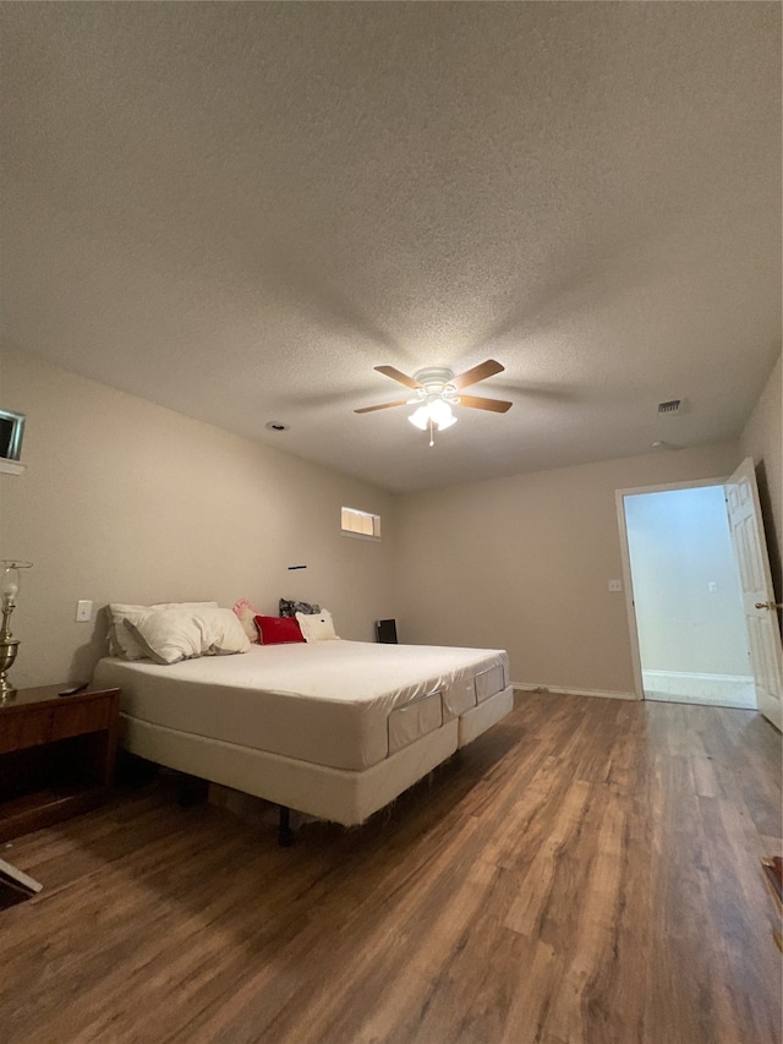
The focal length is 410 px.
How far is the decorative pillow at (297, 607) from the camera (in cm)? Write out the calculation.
Edge pixels: (278, 606), (320, 610)
Actual span ≈ 39.2 cm
Span in the image = sqrt((320 - 278)^2 + (610 - 606)^2) = 42 px
Distance from the camera = focal length * actual span / span in the image = 410 * 39.2 / 42 = 382.7 cm
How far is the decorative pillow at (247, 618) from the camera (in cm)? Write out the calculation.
Edge pixels: (236, 602), (258, 642)
Actual span ≈ 37.7 cm
Span in the image = sqrt((258 - 236)^2 + (642 - 602)^2) = 46 px
Distance from the camera = focal length * actual span / span in the image = 410 * 37.7 / 46 = 336.0 cm
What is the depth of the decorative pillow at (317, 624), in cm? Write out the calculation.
Edge pixels: (296, 613), (339, 638)
Actual span ≈ 45.0 cm
Span in the image = sqrt((339 - 296)^2 + (638 - 613)^2) = 50 px
Distance from the camera = focal length * actual span / span in the image = 410 * 45.0 / 50 = 369.0 cm
